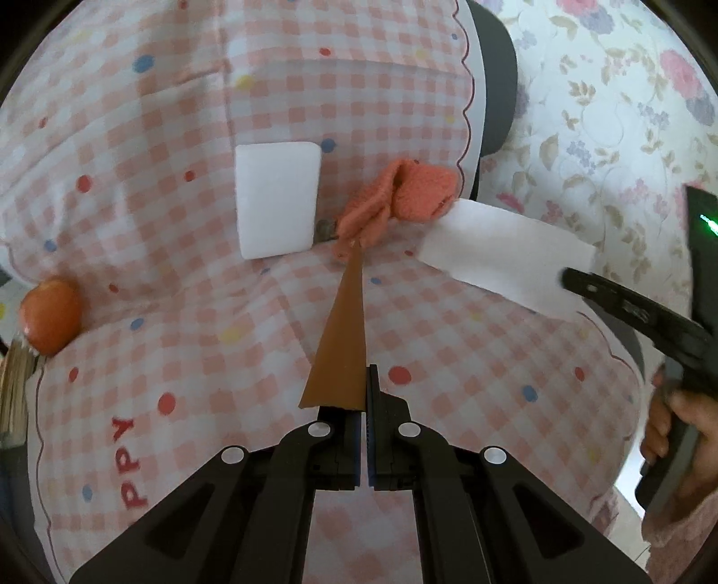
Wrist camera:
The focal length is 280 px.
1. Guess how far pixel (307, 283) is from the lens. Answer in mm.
219 millimeters
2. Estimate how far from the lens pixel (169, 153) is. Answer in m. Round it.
0.15 meters
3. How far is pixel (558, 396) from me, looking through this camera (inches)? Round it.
7 inches
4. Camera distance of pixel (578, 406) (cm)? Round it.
17 centimeters
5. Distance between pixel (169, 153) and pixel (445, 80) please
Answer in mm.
288 millimeters
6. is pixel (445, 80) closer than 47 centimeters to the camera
yes
